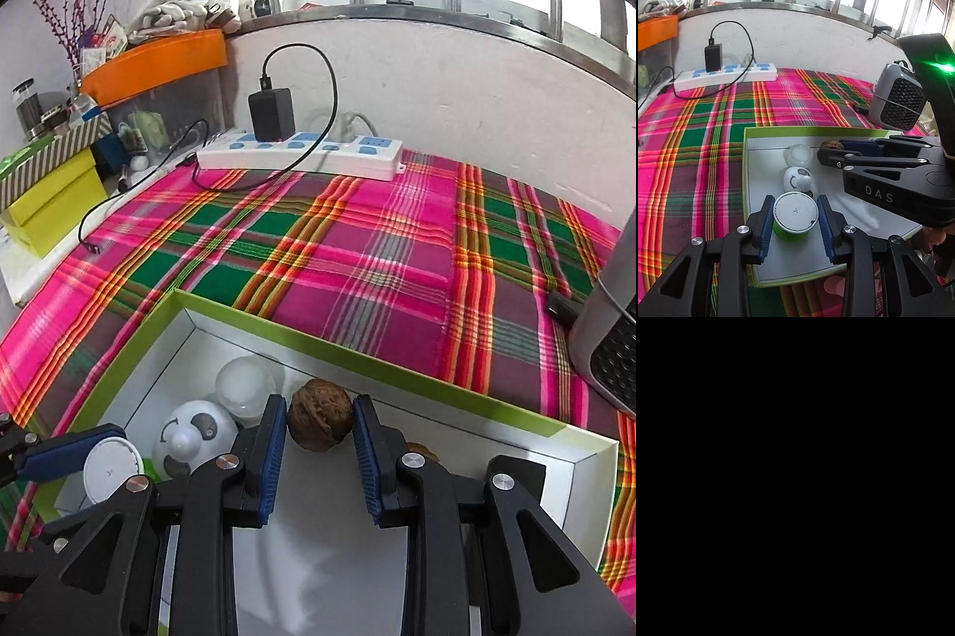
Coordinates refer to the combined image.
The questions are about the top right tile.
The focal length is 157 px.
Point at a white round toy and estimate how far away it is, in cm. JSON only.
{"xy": [797, 179], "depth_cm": 13.9}
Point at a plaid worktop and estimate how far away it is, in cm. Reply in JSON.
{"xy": [677, 164], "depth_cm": 15.0}
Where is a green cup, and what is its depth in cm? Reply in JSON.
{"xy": [793, 219], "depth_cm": 10.3}
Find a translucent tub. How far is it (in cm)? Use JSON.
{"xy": [798, 154], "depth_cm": 16.5}
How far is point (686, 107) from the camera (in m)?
0.225
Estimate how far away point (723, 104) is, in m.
0.241
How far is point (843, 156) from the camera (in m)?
0.141
